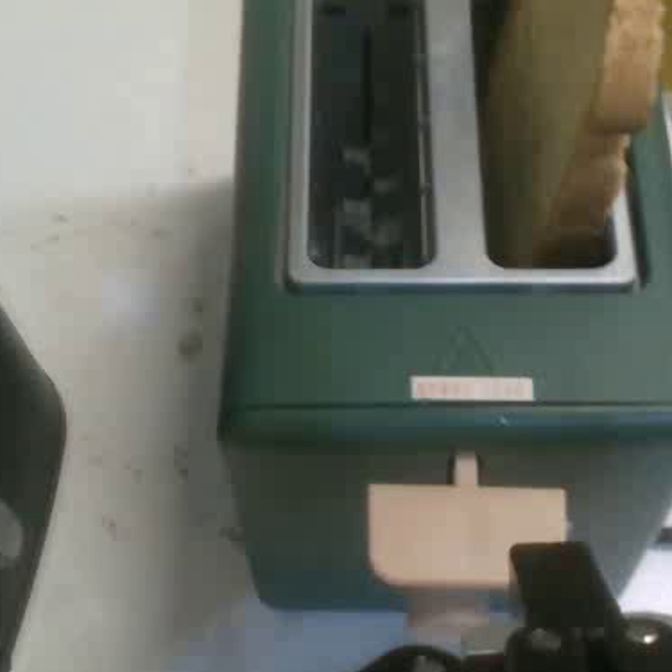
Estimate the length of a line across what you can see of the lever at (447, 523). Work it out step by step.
True span ~ 5.0 cm
Edges: (368, 526), (567, 519)
Span in pixels = sqrt((567 - 368)**2 + (526 - 519)**2) = 199 px
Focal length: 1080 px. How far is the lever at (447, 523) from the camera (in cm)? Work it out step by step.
Depth = focal length * true span / span in pixels = 1080 * 5.0 / 199 = 27.1 cm
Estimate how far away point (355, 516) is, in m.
0.313
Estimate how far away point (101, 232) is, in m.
0.499
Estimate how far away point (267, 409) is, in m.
0.270
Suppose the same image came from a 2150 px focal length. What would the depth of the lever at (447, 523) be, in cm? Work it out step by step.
Depth = focal length * true span / span in pixels = 2150 * 5.0 / 199 = 54.0 cm
